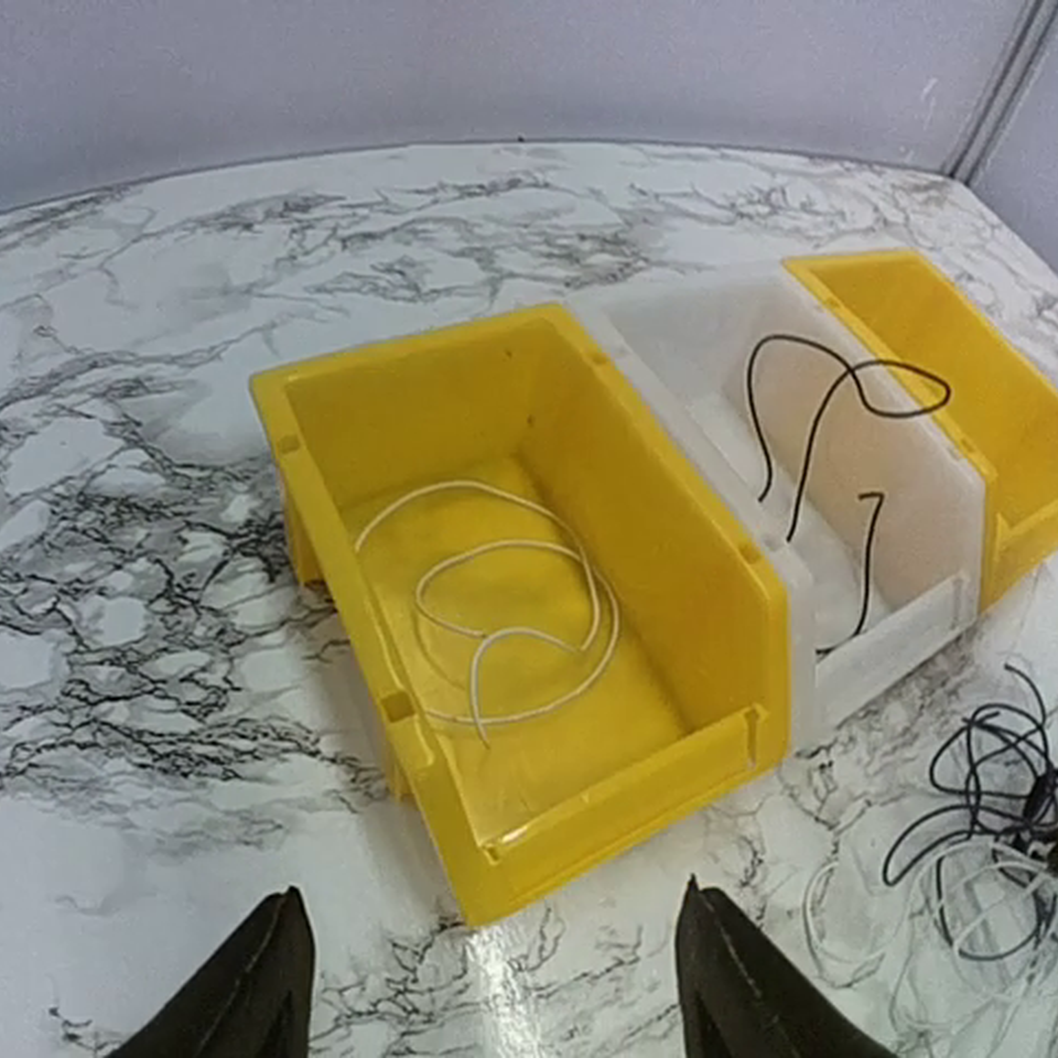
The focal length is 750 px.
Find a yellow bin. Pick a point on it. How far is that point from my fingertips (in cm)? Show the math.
Where the fingertips would meet: pixel (494, 931), depth ≈ 9.3 cm
Yellow bin: pixel (510, 402), depth ≈ 29.1 cm
Forward = object depth - fingertip depth = 29.1 - 9.3 = 19.8 cm
Right of the fingertips ≈ 0.8 cm
Down from the fingertips ≈ -10.9 cm
Straight-line distance = sqrt(forward^2 + right^2 + down^2) = sqrt(19.8^2 + 0.8^2 + (-10.9)^2) = 22.6 cm
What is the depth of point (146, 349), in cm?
34.1
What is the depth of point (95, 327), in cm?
34.7
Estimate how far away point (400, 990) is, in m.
0.20
